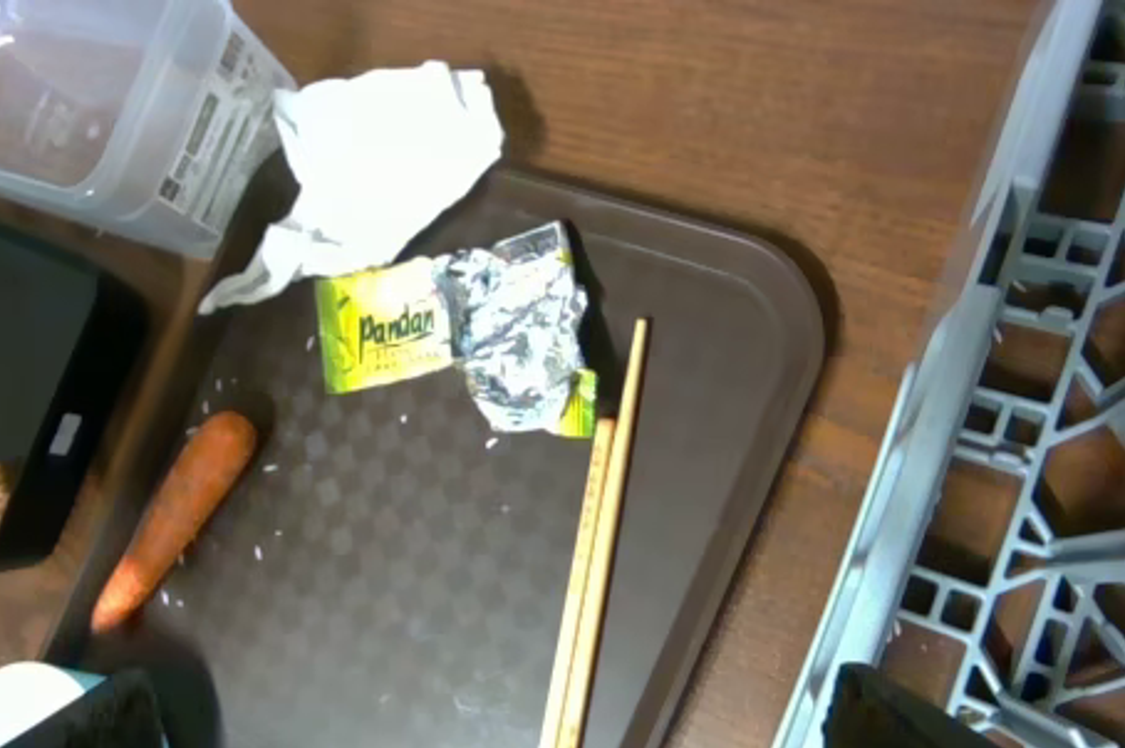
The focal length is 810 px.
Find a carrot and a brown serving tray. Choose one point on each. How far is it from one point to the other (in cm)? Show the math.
Carrot: at (216, 456), depth ≈ 38.8 cm
Brown serving tray: at (348, 655), depth ≈ 36.6 cm
Offset in the image plane ≈ 11.2 cm
Depth offset = 38.8 - 36.6 = 2.2 cm
Straight-line distance = √(offset in the image plane² + depth offset²) = √(11.2² + 2.2²) = 11.4 cm
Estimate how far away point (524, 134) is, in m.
0.388
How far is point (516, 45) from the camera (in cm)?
40.0
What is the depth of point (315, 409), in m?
0.398
